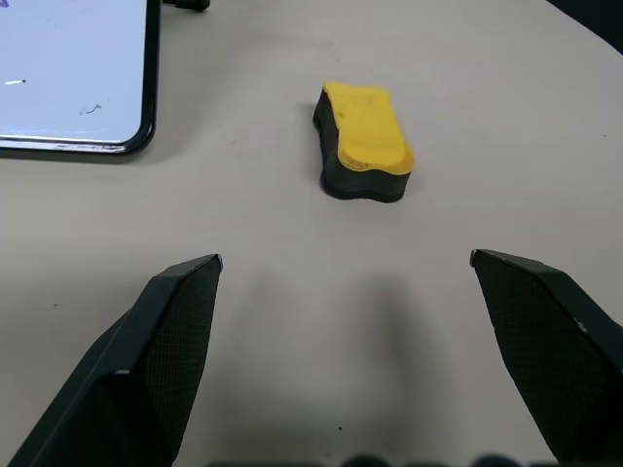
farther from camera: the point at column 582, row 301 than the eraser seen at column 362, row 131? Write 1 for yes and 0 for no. 0
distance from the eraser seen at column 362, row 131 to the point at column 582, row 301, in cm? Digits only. 11.3
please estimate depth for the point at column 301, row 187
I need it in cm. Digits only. 17.0
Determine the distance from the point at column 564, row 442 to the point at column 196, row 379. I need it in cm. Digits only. 7.1
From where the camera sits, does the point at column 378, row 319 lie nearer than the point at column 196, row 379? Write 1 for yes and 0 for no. 0
